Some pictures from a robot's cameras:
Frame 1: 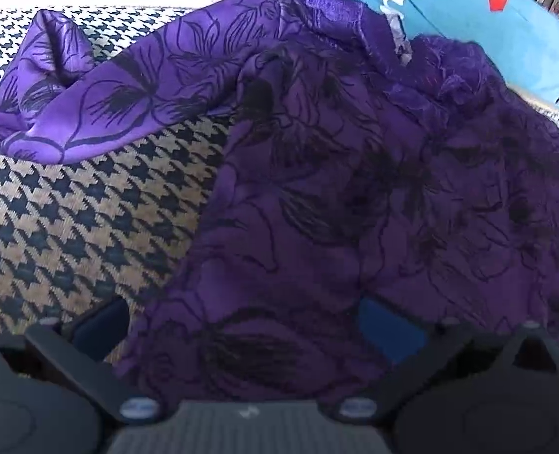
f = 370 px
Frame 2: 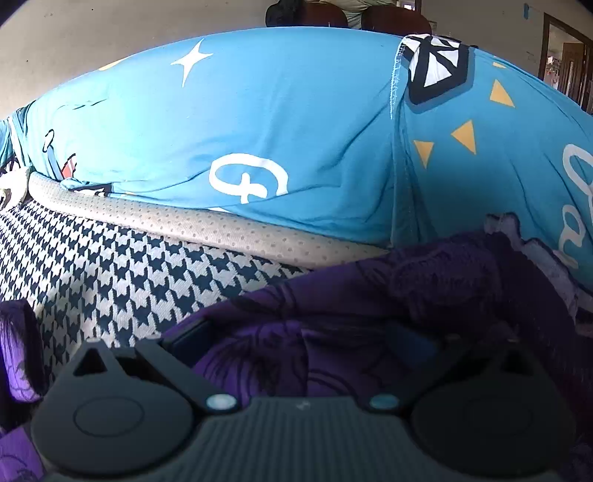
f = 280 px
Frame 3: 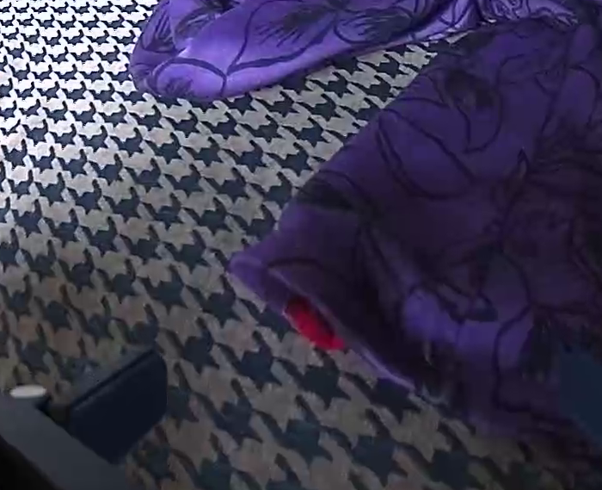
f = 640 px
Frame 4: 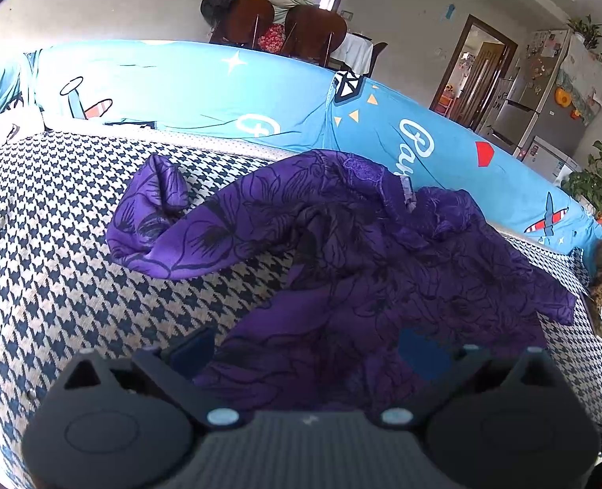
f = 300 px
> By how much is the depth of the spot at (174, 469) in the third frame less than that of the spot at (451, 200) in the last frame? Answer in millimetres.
246 millimetres
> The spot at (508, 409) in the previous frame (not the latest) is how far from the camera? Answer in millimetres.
183 millimetres
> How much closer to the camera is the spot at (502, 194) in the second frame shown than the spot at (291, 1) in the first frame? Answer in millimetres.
163 millimetres
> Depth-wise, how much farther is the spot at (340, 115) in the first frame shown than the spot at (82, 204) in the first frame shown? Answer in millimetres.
56 millimetres
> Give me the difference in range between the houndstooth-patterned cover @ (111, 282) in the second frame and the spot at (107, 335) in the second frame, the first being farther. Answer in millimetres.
34 millimetres
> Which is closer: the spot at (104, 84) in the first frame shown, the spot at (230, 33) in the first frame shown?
the spot at (104, 84) in the first frame shown
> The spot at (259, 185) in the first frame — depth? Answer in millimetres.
205 millimetres
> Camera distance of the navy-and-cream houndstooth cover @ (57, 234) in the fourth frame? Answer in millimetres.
247 millimetres
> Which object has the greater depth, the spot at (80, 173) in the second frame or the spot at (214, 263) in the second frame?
the spot at (80, 173) in the second frame
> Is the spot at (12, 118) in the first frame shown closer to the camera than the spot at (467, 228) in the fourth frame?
yes
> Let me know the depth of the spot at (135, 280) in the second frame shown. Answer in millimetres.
186 millimetres
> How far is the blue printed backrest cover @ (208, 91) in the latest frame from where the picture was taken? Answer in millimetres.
449 millimetres
